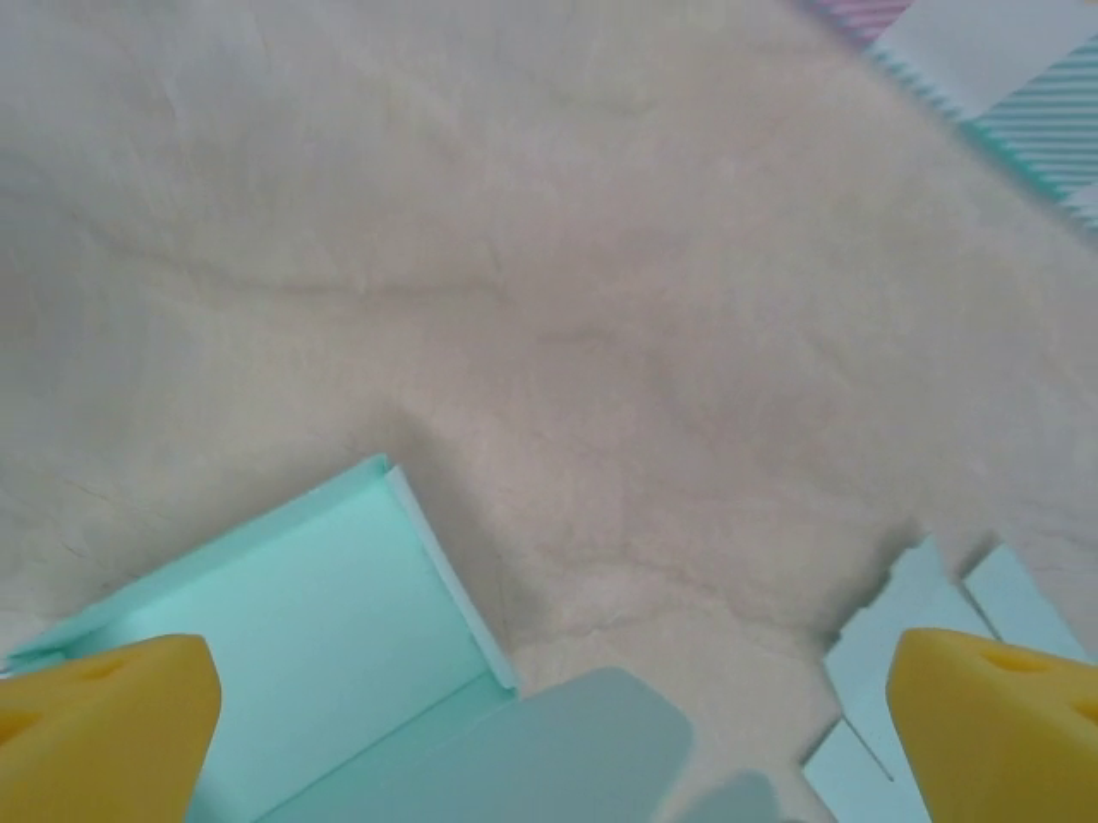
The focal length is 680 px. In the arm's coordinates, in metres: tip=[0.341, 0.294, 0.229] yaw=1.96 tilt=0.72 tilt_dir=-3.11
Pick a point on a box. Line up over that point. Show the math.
Box: pixel (309, 660)
Where the gripper would land: (407, 594)
Offset right in the picture ≈ -0.040 m
Offset up in the picture ≈ -0.027 m
Picture right, in the arm's axes = (cos(yaw), sin(yaw)) = (cos(1.96), sin(1.96)) = (-0.379, 0.925)
Picture up, in the arm's axes = (-sin(yaw), cos(yaw)) = (-0.925, -0.379)
Move = offset right * picture right + offset up * picture up = -0.040 * (-0.379, 0.925) + (-0.027) * (-0.925, -0.379) = (0.040, -0.027) m
New position = tip + move = (0.341, 0.294) + (0.040, -0.027) = (0.381, 0.267) m
Length of the move = sqrt(0.040^2 + (-0.027)^2) = 0.048 m
Lined up to begin with (within 0.02 m)? 0.048 >= 0.02, so no
